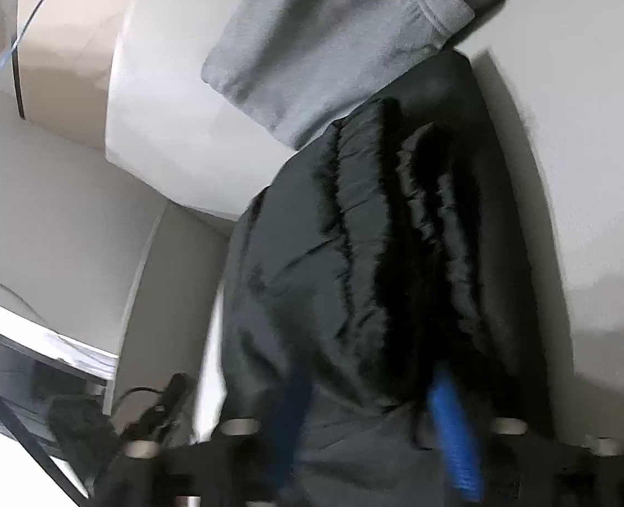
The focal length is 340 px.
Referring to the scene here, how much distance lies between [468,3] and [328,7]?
5.05 inches

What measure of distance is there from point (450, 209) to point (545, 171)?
56 mm

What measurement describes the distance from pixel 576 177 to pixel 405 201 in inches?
3.00

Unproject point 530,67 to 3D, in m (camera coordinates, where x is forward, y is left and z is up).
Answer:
(0.148, -0.122, 0.114)

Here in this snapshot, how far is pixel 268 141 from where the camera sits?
20.39 inches

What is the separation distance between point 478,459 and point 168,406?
28.1 cm

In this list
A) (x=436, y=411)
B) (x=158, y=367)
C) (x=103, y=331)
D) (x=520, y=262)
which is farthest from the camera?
(x=103, y=331)

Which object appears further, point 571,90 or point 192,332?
point 192,332

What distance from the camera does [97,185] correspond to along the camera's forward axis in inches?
33.48

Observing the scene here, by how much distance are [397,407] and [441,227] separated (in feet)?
0.219

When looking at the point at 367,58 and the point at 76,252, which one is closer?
the point at 367,58

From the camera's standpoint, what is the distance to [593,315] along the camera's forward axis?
86mm

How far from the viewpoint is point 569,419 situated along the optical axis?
8.0 cm

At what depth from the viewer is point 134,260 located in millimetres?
851

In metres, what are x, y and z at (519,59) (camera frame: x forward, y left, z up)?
(0.158, -0.122, 0.125)

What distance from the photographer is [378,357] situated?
99mm

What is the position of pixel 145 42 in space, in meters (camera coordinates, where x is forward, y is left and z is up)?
(0.406, 0.271, 0.324)

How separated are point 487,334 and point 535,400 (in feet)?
0.096

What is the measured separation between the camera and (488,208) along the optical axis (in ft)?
0.395

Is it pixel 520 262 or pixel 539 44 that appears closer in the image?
pixel 520 262

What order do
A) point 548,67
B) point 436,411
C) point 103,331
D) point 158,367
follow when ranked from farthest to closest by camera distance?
point 103,331 > point 158,367 > point 548,67 > point 436,411

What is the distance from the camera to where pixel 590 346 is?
84mm

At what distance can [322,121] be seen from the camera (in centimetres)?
34.3
